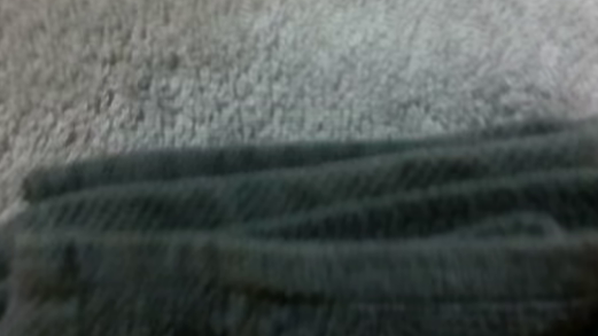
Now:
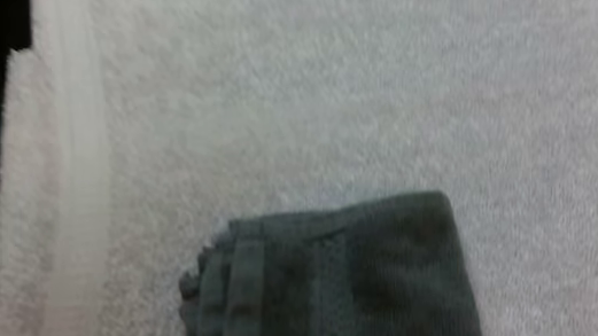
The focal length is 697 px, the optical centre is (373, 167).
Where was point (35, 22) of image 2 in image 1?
out of view
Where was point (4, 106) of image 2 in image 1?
out of view
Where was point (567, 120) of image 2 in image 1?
out of view
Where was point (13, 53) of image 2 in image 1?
out of view
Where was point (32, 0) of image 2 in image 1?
out of view
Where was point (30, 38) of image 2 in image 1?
out of view
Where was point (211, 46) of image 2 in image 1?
out of view
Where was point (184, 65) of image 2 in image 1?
out of view
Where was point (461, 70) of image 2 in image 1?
out of view
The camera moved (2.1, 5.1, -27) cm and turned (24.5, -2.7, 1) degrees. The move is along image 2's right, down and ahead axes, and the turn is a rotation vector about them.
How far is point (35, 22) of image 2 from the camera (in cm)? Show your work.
Match in image 1: out of view, so can't triangulate
Estimated depth: about 44.4 cm
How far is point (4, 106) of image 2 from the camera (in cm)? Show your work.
Match in image 1: out of view, so can't triangulate
Estimated depth: about 42.4 cm
